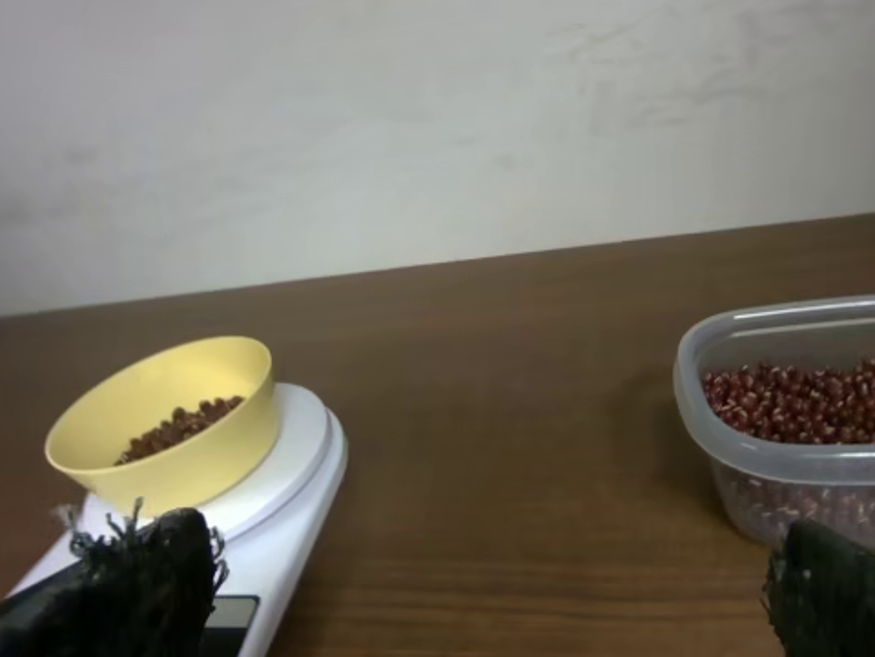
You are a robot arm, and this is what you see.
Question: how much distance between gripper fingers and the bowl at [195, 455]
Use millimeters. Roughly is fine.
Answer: approximately 247 mm

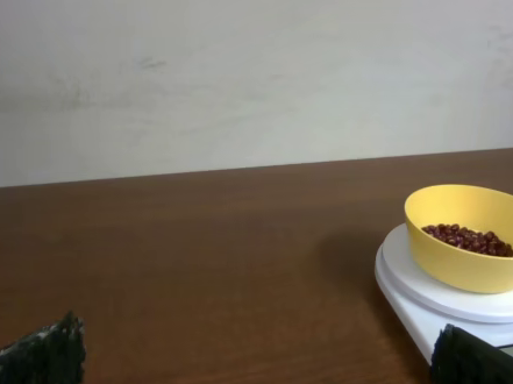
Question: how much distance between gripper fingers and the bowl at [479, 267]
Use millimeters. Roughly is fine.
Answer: approximately 245 mm

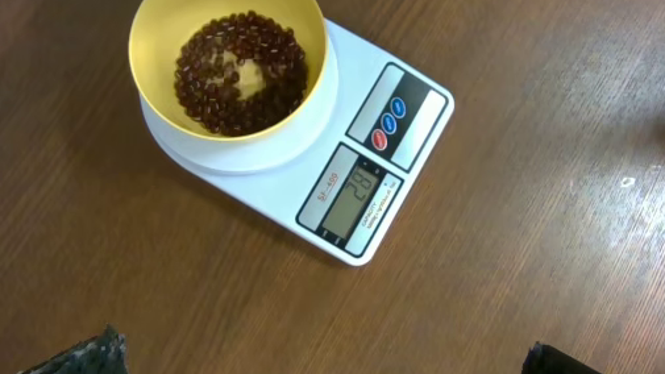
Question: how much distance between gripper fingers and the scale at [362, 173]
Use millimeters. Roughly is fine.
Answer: approximately 230 mm

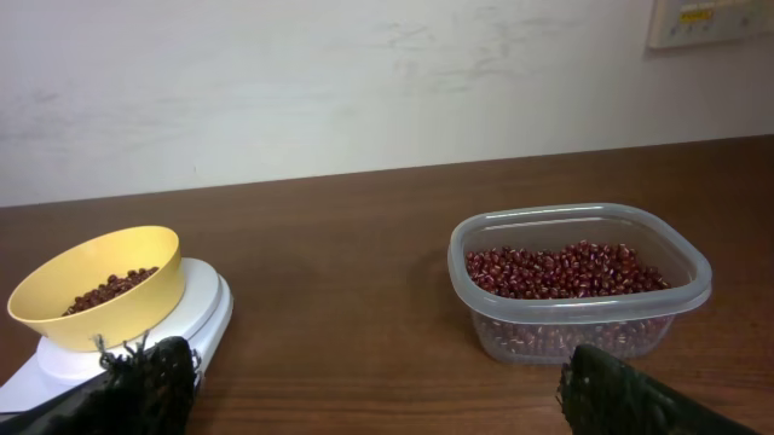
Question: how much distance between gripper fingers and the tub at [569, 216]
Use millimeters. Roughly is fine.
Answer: approximately 277 mm

